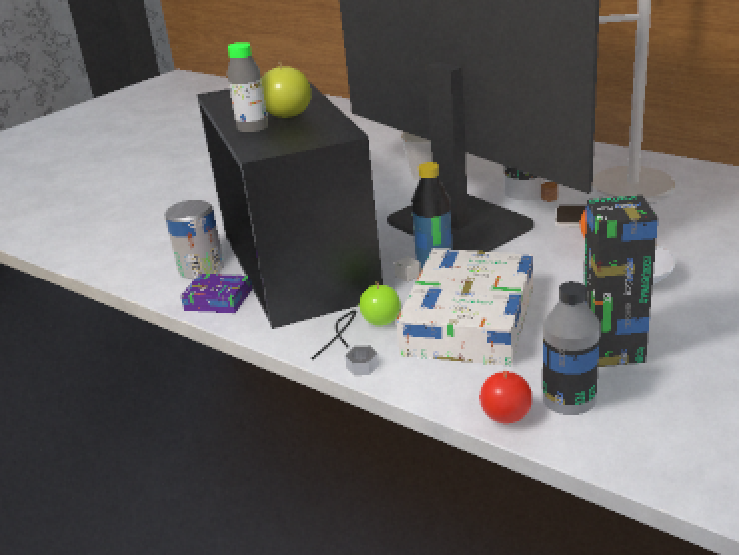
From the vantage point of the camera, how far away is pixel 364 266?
1.245m

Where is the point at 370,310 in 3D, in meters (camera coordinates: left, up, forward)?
(-0.002, -0.045, 1.189)

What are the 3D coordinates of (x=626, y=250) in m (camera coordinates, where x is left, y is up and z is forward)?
(-0.305, 0.032, 0.999)

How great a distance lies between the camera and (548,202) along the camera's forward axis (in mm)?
1519

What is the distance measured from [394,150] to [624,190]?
20.19 inches

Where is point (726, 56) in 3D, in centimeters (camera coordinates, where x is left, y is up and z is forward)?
(-64.3, 39.9, 150.9)

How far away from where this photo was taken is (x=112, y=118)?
84.27 inches

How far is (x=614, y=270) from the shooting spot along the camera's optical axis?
39.84 inches

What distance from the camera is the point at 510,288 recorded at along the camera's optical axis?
1.164 meters

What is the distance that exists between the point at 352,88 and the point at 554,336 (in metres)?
0.768

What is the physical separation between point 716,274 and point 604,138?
56.0cm

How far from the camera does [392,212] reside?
5.054 feet

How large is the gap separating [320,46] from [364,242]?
1.028 m

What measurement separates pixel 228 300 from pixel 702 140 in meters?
0.953

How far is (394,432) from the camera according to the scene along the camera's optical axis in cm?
236.9

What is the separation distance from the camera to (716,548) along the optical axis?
840mm

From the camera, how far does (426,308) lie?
1140 millimetres
